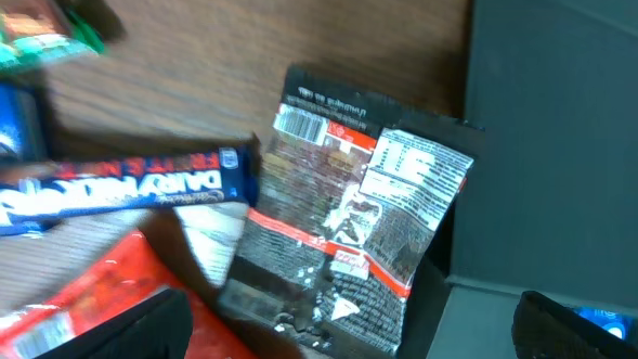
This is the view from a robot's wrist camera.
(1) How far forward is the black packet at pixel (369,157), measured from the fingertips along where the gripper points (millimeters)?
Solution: 108 millimeters
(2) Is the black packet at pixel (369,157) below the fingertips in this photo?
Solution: no
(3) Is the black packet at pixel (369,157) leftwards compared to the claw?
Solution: no
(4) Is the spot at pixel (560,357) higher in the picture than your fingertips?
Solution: no
